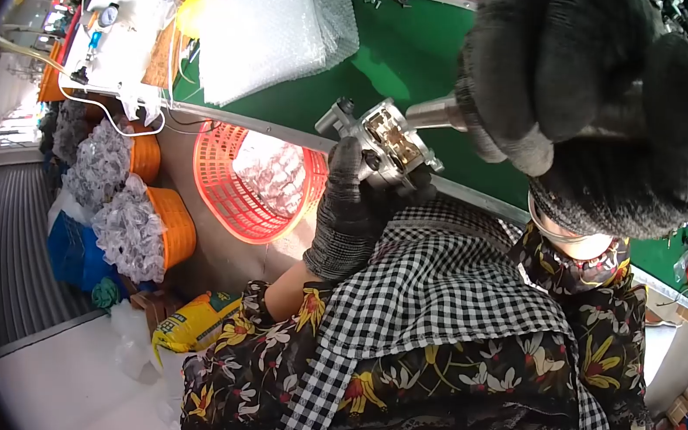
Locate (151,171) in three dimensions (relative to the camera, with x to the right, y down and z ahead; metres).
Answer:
(-1.351, -0.290, 1.503)

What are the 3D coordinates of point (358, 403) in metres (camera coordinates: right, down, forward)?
(0.006, 0.116, 0.136)

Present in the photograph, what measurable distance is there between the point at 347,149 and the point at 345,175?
0.073ft

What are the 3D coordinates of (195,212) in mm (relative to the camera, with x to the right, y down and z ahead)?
(-962, -13, 1548)

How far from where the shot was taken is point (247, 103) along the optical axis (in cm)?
39.3

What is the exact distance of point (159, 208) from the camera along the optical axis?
1.21 meters

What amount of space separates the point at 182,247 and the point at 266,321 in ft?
4.50

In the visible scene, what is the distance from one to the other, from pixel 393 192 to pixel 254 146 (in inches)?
43.78

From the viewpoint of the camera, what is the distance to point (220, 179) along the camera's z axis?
1148 millimetres

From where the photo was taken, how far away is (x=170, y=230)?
47.34 inches

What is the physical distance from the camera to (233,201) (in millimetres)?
1126

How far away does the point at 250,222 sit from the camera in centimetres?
107.5

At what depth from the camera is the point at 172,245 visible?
1239 mm

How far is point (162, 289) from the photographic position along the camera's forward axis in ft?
4.67

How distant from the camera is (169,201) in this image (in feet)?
4.26
